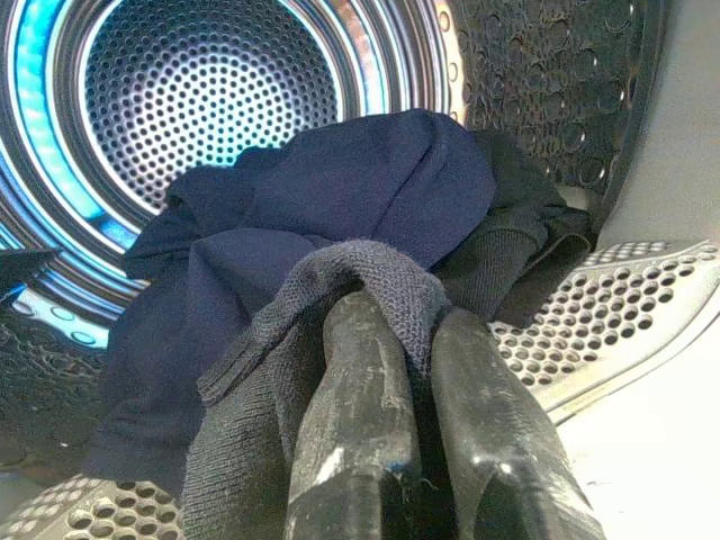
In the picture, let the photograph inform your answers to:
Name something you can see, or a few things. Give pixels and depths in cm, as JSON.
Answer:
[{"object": "dark grey knit garment", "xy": [338, 281], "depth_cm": 9.3}, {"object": "washer drum", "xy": [191, 79], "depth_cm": 58.4}]

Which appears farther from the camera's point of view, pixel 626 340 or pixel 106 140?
pixel 106 140

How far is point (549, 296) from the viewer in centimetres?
22.1

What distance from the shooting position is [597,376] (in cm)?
17.9

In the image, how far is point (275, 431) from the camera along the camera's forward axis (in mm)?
94

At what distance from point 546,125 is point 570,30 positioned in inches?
3.33

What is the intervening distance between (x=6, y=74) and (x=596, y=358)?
0.620 m

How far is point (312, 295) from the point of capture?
97 mm

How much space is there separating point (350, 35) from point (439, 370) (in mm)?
622

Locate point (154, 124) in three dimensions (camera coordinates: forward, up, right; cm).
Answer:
(58.2, 18.0, -26.7)

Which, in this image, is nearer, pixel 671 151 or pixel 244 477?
pixel 244 477

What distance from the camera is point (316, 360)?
0.097 metres

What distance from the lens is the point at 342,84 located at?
0.623m

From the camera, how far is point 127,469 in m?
0.156

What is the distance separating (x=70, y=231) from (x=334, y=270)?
574 mm

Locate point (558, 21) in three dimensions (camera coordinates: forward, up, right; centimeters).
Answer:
(37.3, 20.0, 16.0)

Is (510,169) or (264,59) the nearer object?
(510,169)

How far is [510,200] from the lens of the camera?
24.8cm
